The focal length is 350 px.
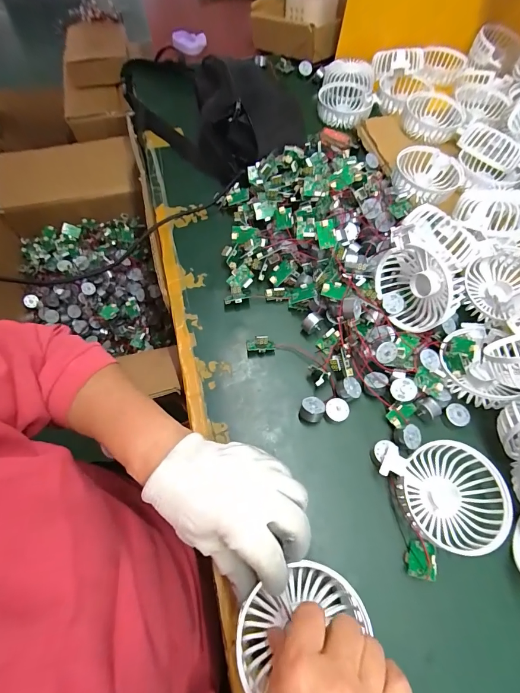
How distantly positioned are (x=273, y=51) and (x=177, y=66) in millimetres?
204

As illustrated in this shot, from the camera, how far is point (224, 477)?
9.15 inches

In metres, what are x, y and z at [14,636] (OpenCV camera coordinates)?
(-0.131, 0.155, 0.187)

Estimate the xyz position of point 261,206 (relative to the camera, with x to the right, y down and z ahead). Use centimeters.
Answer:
(0.2, -17.9, 44.6)

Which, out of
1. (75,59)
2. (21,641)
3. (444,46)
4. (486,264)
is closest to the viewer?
(21,641)

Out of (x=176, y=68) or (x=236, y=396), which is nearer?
(x=236, y=396)

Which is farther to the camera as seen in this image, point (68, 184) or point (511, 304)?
point (68, 184)

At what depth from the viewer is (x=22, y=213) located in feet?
2.124

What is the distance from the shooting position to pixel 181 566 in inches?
14.84

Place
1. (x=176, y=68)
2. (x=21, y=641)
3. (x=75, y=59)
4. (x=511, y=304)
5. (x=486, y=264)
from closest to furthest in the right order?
(x=21, y=641) < (x=511, y=304) < (x=486, y=264) < (x=176, y=68) < (x=75, y=59)

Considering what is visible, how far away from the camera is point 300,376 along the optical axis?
0.378 m

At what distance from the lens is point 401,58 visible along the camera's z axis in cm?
60.0

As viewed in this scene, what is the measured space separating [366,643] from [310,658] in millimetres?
42

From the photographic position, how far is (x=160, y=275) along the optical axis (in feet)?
1.334

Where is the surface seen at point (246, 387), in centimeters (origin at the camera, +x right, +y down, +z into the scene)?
(-1.4, 4.3, 36.5)

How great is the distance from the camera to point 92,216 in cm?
67.7

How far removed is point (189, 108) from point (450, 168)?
45.4 cm

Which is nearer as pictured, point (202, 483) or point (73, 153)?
point (202, 483)

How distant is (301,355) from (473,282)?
0.222 m

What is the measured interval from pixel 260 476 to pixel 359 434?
0.151m

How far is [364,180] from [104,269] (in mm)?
462

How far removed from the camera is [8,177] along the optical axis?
28.42 inches

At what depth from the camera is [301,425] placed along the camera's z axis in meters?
0.352
